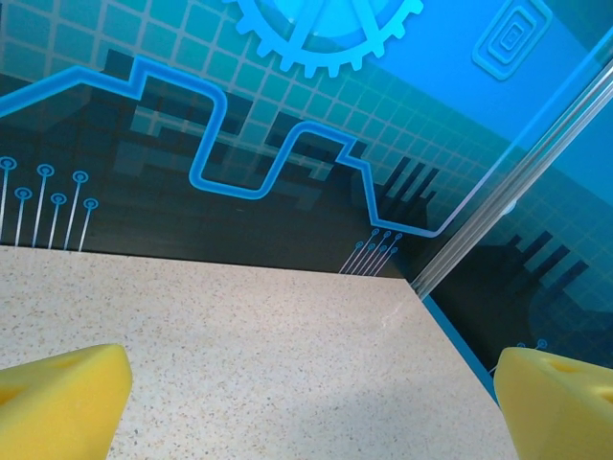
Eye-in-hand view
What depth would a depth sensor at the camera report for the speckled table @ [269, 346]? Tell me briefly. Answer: The speckled table @ [269, 346] sits about 572 mm away.
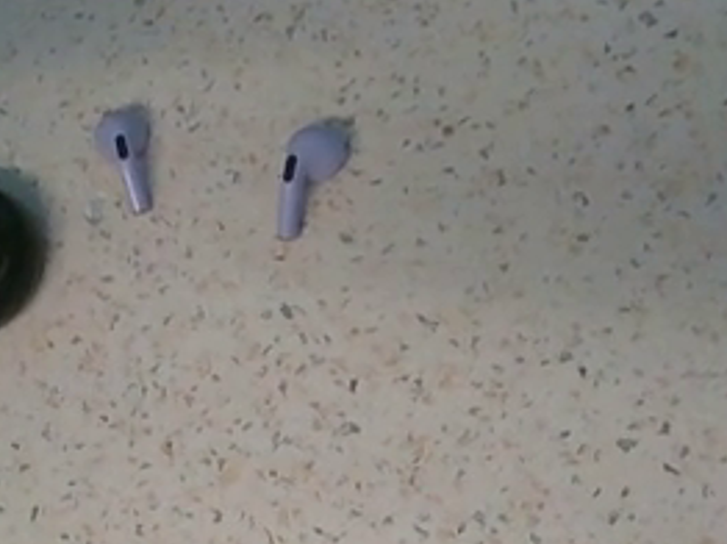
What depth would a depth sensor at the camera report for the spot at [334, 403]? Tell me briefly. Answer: The spot at [334, 403] sits about 298 mm away.
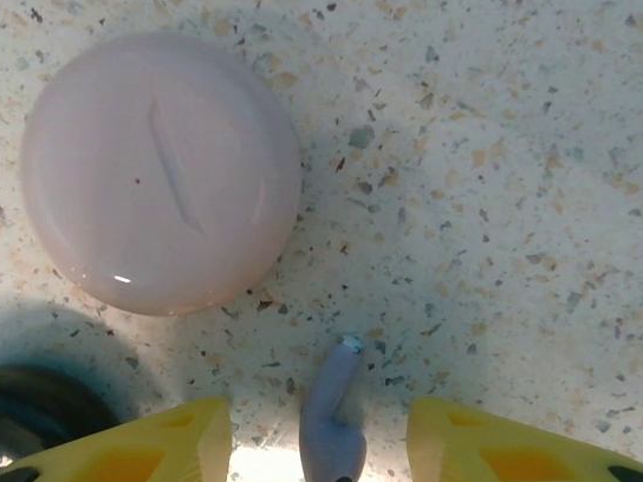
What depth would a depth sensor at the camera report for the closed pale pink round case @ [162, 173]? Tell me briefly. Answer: The closed pale pink round case @ [162, 173] sits about 76 mm away.
